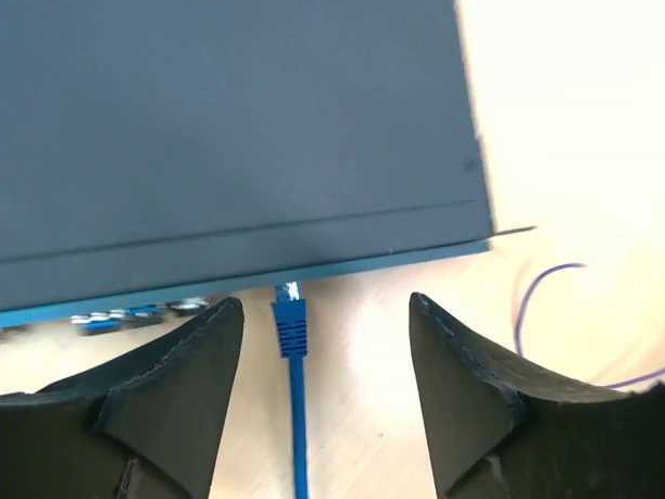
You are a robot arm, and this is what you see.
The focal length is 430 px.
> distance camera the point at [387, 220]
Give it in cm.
Somewhere near 17.2 centimeters.
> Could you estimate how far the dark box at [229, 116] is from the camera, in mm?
The dark box at [229, 116] sits about 163 millimeters away.
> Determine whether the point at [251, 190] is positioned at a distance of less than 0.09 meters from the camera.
no
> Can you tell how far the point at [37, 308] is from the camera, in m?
About 0.145 meters from the camera.
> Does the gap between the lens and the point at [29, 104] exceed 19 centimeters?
no
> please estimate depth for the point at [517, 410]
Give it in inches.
Looks like 2.4 inches.
